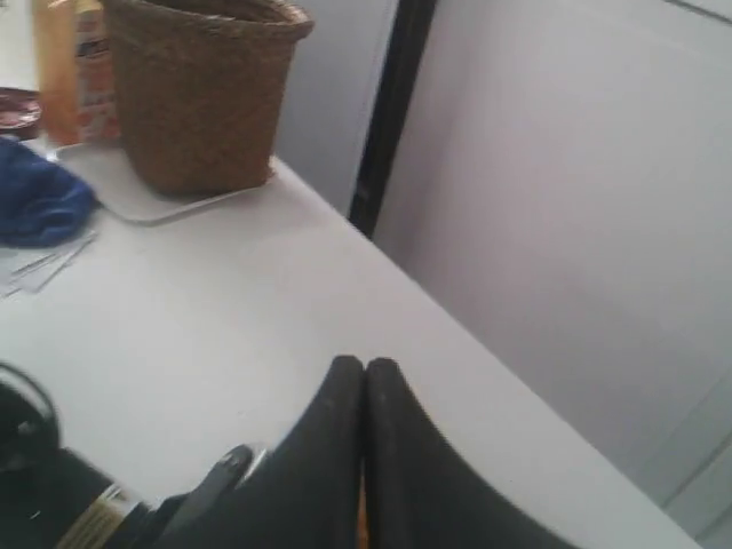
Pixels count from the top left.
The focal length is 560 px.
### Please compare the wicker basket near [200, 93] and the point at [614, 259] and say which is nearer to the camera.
the wicker basket near [200, 93]

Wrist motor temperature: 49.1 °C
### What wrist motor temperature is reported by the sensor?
The reported wrist motor temperature is 49.1 °C.

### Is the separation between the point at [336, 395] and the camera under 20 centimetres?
yes

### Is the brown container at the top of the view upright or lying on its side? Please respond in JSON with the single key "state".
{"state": "upright"}

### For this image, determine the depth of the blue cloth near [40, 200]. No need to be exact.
~60 centimetres

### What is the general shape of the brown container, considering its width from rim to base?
Tapered, narrower at the base

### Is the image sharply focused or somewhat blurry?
The image is somewhat blurry.

